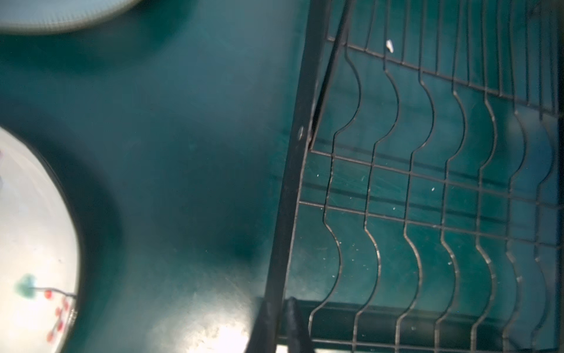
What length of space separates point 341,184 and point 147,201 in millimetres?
155

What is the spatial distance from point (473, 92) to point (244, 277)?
0.27 m

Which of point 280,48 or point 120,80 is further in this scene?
point 280,48

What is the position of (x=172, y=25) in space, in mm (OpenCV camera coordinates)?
(-86, -129, 161)

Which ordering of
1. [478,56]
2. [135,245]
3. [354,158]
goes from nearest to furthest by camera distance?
[135,245]
[354,158]
[478,56]

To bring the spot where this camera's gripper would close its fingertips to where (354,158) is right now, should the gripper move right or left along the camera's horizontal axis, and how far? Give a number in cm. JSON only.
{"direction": "right", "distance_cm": 6.8}

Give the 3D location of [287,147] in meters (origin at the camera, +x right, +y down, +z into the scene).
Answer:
(0.009, -0.038, 0.170)

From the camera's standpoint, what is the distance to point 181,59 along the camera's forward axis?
160mm

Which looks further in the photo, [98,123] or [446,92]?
[446,92]

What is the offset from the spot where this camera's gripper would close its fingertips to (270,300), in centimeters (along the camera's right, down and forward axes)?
(-0.4, 1.2, 3.1)

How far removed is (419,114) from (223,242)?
7.93 inches

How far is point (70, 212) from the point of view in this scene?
4.83 inches

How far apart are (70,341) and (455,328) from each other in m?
0.30

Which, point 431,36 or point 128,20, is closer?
point 128,20

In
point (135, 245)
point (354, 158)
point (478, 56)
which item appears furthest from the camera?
point (478, 56)

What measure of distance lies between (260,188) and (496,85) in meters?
0.25

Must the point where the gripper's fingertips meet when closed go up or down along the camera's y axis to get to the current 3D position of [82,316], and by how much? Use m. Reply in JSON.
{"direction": "down", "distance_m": 0.027}

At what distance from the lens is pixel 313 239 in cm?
16.6

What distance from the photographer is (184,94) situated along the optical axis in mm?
159

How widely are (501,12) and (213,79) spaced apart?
295mm

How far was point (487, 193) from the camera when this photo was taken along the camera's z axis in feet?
0.61

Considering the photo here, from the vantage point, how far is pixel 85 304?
0.14 m

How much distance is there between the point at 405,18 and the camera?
18.6 centimetres

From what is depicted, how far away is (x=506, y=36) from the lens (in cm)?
20.0

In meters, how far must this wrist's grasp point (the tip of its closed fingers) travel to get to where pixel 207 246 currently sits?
0.08

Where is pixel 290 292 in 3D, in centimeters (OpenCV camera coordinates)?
(1.0, 7.4, 16.1)

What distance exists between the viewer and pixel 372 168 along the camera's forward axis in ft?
0.57
